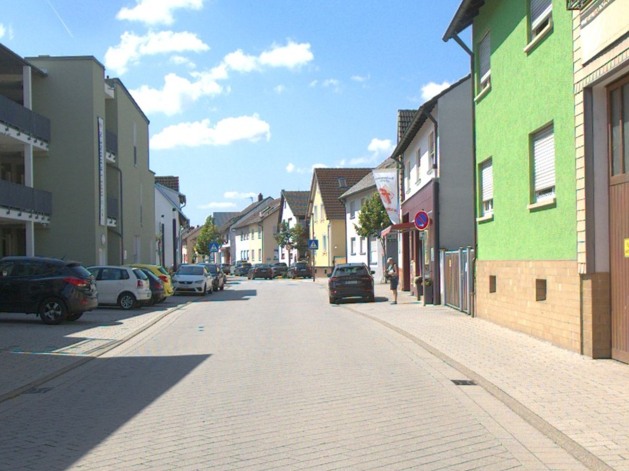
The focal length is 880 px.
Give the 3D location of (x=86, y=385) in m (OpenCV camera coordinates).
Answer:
(-3.15, 1.98, 12.14)

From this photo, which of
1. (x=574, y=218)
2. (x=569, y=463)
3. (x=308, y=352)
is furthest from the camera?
(x=308, y=352)

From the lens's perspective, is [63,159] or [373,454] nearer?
[373,454]

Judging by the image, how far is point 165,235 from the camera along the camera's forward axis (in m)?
65.3

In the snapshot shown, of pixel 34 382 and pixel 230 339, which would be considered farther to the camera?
pixel 230 339

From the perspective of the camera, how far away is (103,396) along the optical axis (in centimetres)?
1095

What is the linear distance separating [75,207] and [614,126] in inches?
1172

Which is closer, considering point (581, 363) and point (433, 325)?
point (581, 363)

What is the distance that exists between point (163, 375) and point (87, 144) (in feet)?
92.2

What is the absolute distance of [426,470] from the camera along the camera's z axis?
6.66 meters

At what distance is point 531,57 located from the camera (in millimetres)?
16975

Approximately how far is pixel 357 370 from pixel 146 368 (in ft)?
11.0

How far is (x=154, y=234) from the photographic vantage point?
174 feet

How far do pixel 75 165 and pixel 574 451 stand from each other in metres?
34.5

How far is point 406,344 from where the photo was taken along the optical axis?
1717 cm

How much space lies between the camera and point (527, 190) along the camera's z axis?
56.9ft

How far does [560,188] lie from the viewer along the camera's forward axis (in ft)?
49.6

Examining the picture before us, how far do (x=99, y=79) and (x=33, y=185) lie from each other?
6316 millimetres

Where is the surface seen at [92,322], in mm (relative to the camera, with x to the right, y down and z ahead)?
(-6199, 2319, 24450)

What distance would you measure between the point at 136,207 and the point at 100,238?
8.27 m

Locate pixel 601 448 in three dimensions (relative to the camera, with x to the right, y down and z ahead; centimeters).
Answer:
(238, 169, 732)

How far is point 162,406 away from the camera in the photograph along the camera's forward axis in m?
10.0

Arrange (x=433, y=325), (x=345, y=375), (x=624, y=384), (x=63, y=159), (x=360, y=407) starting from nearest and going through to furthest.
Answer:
(x=360, y=407) < (x=624, y=384) < (x=345, y=375) < (x=433, y=325) < (x=63, y=159)
